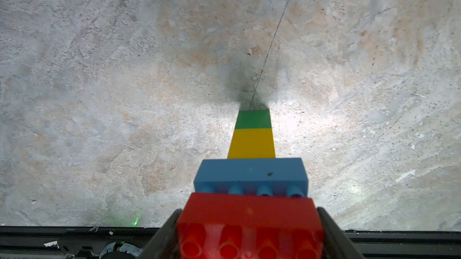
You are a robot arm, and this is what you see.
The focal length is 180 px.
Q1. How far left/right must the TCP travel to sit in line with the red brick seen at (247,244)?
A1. Left by 1 mm

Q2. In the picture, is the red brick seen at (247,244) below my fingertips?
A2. Yes

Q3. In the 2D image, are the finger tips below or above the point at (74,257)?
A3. Above

